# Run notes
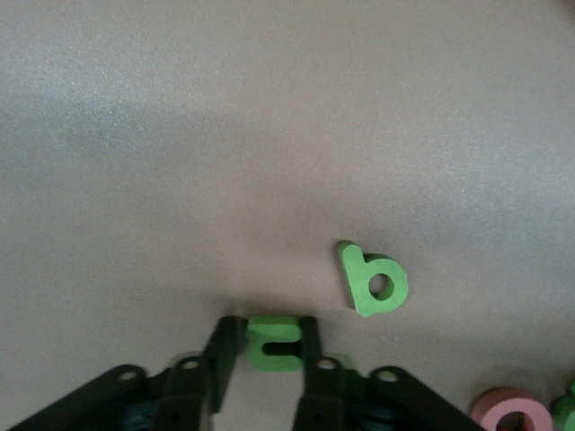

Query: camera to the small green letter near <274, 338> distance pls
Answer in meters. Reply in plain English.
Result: Looking through the camera, the small green letter near <274, 338> is about 0.145 metres away.
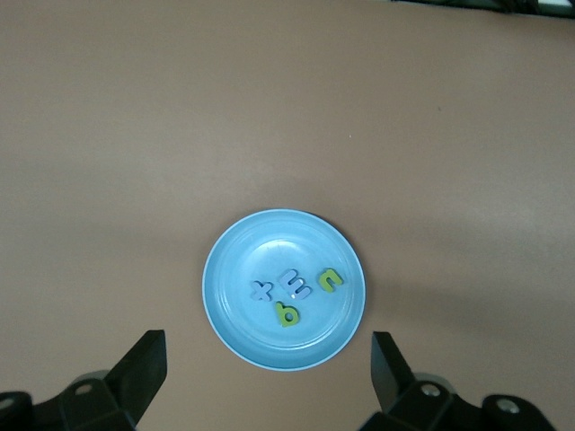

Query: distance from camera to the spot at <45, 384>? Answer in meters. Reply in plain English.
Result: The spot at <45, 384> appears at a camera distance of 0.492 metres.
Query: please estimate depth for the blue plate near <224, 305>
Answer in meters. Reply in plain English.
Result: The blue plate near <224, 305> is at a depth of 0.443 metres.
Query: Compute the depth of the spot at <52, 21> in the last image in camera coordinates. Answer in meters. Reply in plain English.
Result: Measured from the camera, the spot at <52, 21> in the last image is 0.463 metres away.
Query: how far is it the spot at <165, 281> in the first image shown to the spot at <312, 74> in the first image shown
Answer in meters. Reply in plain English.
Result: The spot at <165, 281> in the first image shown and the spot at <312, 74> in the first image shown are 0.107 metres apart.
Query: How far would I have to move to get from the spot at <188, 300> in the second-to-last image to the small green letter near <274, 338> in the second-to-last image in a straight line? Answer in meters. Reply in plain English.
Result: Taking depth into account, the spot at <188, 300> in the second-to-last image and the small green letter near <274, 338> in the second-to-last image are 0.042 metres apart.
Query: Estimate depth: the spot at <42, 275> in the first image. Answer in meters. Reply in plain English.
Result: The scene depth at the spot at <42, 275> in the first image is 0.152 metres.
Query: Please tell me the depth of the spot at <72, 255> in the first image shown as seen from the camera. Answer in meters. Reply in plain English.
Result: The distance from the camera to the spot at <72, 255> in the first image shown is 0.150 metres.
